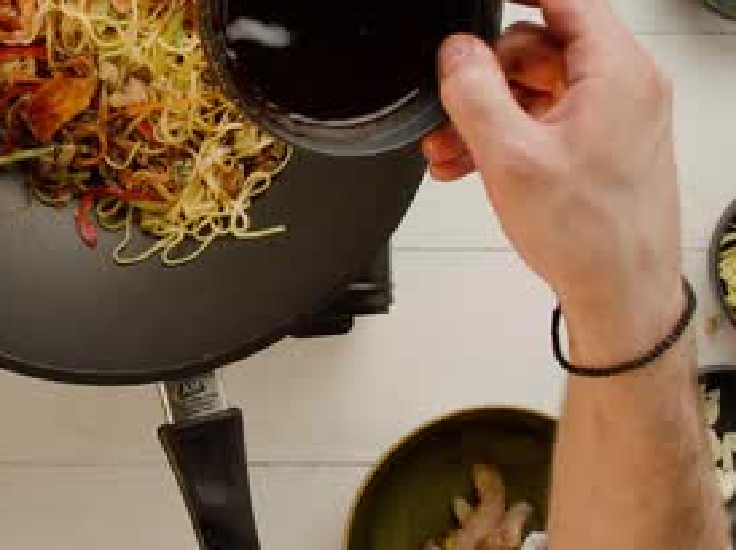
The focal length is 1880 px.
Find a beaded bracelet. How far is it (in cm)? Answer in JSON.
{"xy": [637, 360], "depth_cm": 83.6}
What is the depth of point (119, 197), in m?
0.971
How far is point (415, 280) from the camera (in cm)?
108.2
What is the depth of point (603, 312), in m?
0.821
